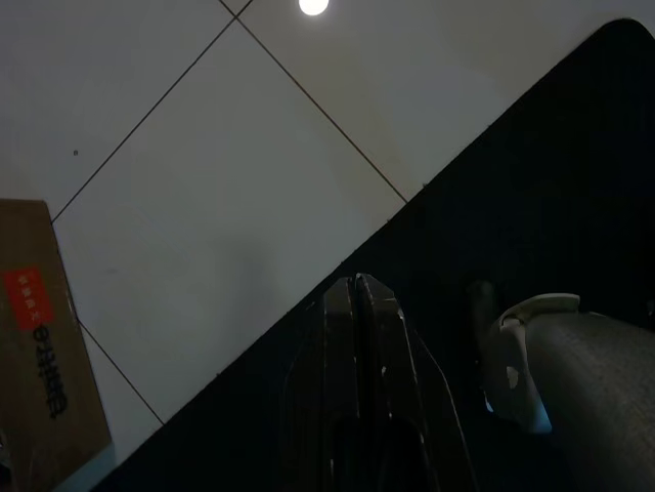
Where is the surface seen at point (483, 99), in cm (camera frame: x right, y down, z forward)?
(23.1, -22.0, 61.7)

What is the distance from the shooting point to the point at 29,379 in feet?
2.112

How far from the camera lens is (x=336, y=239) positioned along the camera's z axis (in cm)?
67.9

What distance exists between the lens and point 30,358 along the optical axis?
657 millimetres

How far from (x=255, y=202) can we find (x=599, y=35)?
1.866 ft

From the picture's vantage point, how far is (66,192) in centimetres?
77.1

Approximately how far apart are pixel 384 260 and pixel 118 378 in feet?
1.750

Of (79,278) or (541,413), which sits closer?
(541,413)

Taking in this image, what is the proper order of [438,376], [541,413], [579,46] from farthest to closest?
[579,46]
[541,413]
[438,376]

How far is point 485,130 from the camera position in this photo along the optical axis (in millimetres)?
622

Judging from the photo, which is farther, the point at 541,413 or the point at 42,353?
the point at 42,353

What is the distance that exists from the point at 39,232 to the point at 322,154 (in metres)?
0.542

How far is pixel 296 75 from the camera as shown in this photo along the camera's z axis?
0.662 m

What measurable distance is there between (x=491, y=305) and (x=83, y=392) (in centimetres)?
71.7

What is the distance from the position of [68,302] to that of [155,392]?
230 millimetres

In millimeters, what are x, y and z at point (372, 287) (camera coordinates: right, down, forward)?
(10, 9, 94)

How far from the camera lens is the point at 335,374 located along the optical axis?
7.1 cm

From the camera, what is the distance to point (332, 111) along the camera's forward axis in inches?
25.90

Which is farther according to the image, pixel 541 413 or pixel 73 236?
pixel 73 236

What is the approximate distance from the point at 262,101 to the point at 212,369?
0.470 metres

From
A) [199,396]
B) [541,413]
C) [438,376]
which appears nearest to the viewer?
[438,376]

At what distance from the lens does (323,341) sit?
77 millimetres

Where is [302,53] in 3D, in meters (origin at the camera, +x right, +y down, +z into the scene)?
(-0.043, -0.307, 0.656)
